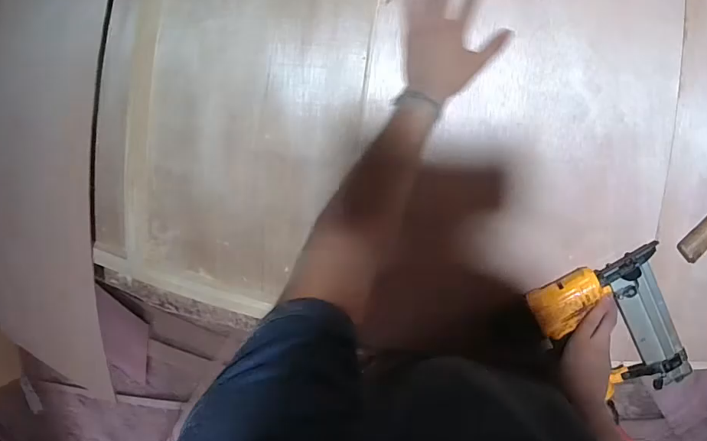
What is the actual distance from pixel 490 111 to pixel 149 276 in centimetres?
64.4

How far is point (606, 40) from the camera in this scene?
506 millimetres

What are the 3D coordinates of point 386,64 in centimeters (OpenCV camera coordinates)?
(3.9, -20.0, 58.1)

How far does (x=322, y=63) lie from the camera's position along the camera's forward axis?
2.128 feet

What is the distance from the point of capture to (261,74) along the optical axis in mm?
678

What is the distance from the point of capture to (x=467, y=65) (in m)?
0.549

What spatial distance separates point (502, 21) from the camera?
1.741 feet

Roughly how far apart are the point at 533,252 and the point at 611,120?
20.5 centimetres

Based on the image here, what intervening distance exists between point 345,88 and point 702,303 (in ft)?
2.040

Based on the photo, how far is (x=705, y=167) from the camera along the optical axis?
0.503 metres

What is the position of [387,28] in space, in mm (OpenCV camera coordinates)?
(39, -248, 572)

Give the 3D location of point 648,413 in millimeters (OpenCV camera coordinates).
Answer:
(986, 738, 1330)

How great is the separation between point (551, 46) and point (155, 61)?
2.057ft

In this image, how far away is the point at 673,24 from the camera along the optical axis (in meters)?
0.475

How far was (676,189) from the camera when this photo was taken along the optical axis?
52.2 centimetres

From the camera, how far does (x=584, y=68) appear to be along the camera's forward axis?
522 millimetres
